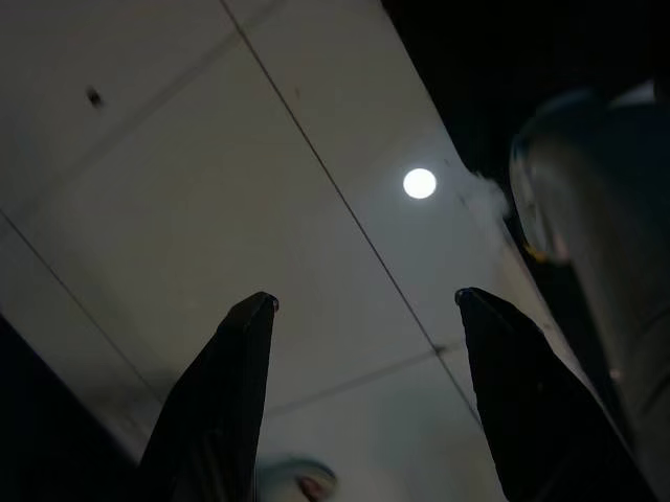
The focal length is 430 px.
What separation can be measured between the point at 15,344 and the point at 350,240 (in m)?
0.806

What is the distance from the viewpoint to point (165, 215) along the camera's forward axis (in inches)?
32.50

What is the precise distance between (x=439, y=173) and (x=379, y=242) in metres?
0.151

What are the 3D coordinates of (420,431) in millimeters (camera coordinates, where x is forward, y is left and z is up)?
(847, -162, -362)

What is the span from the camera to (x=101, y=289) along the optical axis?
34.21 inches

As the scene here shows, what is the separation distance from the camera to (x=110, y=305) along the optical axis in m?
0.874

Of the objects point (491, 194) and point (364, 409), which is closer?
point (491, 194)

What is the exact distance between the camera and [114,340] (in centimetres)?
89.1

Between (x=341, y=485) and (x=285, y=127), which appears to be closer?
(x=285, y=127)

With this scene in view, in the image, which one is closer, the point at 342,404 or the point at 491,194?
the point at 491,194

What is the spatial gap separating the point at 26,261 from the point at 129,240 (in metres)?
0.240

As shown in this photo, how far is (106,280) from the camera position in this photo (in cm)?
86.4

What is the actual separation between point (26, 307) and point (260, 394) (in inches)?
41.21

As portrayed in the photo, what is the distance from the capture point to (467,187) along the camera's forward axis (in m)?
0.641

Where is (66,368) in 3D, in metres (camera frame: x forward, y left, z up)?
(0.931, 0.598, -0.261)

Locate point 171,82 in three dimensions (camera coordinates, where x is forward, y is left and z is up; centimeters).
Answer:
(71.6, 28.2, 28.4)

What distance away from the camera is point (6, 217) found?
0.867 meters

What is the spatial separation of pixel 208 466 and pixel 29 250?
3.336 ft

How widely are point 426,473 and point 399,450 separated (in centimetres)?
7.6

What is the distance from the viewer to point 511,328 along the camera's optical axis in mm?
85

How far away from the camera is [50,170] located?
847 millimetres
